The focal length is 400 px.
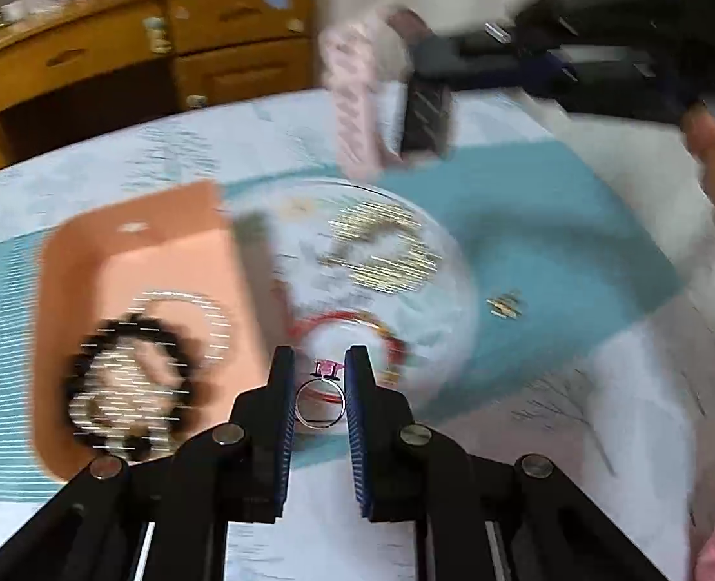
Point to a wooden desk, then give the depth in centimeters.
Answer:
(122,61), 66.2 centimeters

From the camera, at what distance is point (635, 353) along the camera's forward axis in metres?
0.248

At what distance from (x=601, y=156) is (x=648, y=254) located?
0.124 metres

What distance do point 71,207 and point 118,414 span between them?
8.26 inches

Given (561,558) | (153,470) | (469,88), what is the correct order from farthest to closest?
(469,88), (153,470), (561,558)

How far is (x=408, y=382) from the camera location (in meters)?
0.226

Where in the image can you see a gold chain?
(380, 245)

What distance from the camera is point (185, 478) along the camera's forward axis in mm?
60

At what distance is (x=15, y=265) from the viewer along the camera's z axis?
0.783 ft

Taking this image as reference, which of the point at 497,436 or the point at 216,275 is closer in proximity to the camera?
the point at 497,436

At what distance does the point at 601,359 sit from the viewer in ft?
0.800

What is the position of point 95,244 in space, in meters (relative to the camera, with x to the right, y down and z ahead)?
(-0.184, -0.030, 0.235)

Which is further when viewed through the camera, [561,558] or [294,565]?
[294,565]

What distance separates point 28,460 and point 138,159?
0.929 feet

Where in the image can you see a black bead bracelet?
(132, 390)

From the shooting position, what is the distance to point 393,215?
0.995ft

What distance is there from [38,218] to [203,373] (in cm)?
23.4

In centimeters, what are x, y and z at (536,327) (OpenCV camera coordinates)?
(12.4, 2.7, 25.5)

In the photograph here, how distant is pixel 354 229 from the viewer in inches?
11.42

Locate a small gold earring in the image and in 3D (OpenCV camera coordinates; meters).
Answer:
[506, 304], at (0.104, 0.011, 0.264)

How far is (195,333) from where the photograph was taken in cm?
22.8

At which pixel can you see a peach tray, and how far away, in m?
(135, 267), 0.250 m

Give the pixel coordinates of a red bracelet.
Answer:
(348,329)
